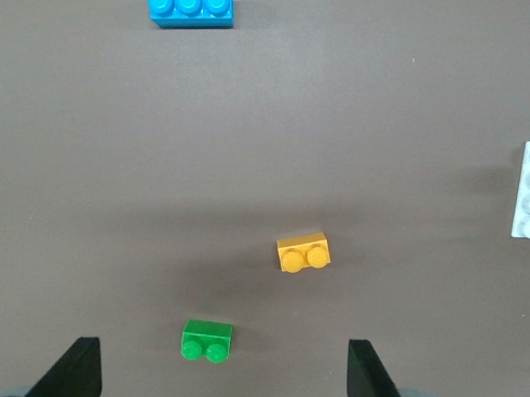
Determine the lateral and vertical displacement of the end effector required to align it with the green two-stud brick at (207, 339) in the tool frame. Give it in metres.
0.048 metres left, 0.162 metres down
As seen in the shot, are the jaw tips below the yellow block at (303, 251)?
yes
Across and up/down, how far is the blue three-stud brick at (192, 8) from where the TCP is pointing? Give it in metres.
0.057 metres left, 0.238 metres up
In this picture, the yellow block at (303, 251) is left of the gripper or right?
right
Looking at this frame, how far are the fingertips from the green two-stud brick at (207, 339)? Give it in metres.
0.398 metres
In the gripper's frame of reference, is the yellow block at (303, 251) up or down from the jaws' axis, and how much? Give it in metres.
0.044 metres down
